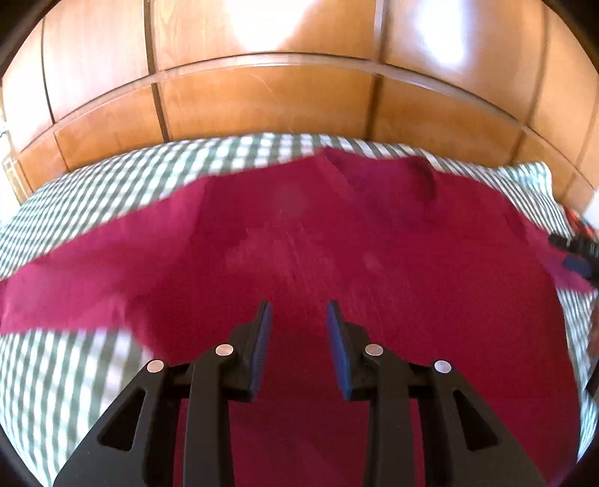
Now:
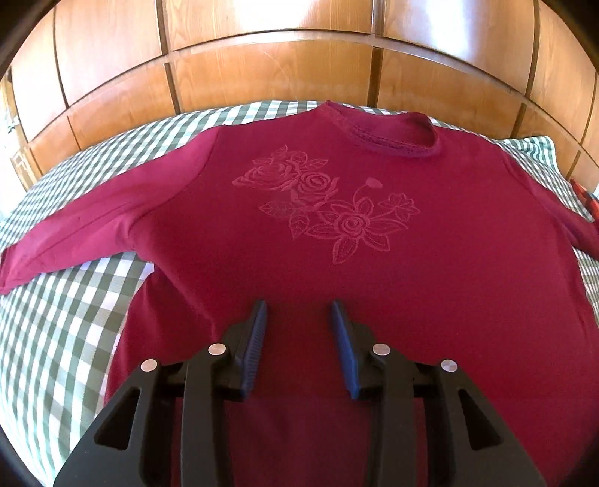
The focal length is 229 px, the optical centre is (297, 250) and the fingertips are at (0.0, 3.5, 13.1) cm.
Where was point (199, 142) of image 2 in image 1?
[186, 198]
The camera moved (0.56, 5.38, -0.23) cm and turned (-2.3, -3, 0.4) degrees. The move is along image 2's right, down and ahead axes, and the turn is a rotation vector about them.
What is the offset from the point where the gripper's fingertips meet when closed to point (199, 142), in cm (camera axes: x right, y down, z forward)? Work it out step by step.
Match in image 1: (186, 198)
Lens distortion: too large to triangulate
Depth by eye ≈ 20.9 cm
Right of the camera ≈ -10.5 cm
Down from the camera ≈ -11.6 cm
Offset = (right, down, depth) − fingertips = (-10.5, -11.6, 20.9) − (0.0, 3.5, 13.1) = (-10.5, -15.1, 7.8) cm
Is that point where the fingertips would close? no
